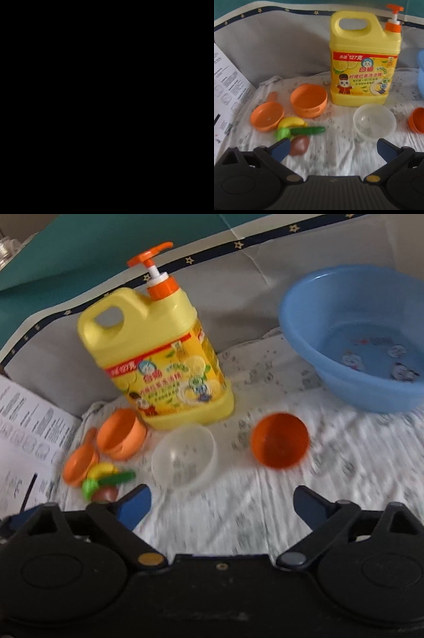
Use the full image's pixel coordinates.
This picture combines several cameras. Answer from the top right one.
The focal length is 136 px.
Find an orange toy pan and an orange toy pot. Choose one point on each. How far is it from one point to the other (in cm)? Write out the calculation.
Orange toy pan: at (267, 116), depth: about 32.8 cm
Orange toy pot: at (308, 100), depth: about 35.6 cm
Gap across the image: about 11.6 cm
Depth gap = 35.6 - 32.8 = 2.8 cm
Total distance = sqrt(gap across the image^2 + depth gap^2) = sqrt(11.6^2 + 2.8^2) = 11.9 cm
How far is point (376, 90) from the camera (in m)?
0.310
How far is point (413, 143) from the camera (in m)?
0.266
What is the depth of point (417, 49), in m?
0.391
